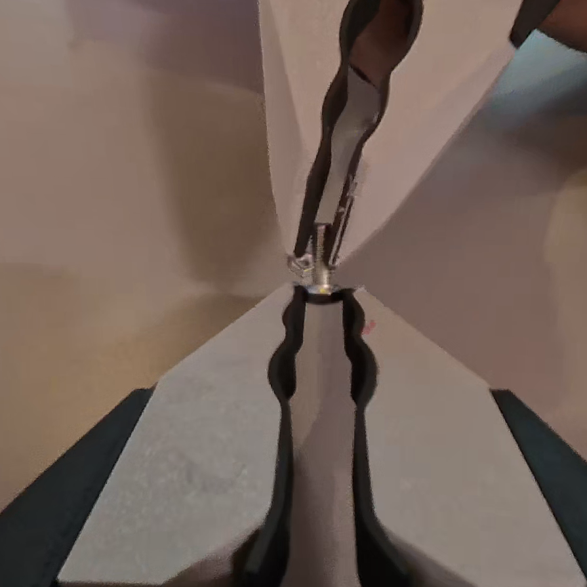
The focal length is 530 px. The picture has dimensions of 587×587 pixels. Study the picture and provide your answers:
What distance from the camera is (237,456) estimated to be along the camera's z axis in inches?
3.17

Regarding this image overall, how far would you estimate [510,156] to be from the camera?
10.85 inches

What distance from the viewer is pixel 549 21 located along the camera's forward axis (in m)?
0.28

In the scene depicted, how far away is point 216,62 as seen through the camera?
0.29m

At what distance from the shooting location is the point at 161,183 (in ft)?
0.79

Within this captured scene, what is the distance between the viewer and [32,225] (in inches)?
8.76

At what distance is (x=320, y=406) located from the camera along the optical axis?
191 mm

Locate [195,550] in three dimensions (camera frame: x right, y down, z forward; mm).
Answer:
(-12, 33, 66)

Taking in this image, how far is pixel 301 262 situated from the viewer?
0.443 feet

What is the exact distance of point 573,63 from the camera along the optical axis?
1.073 ft
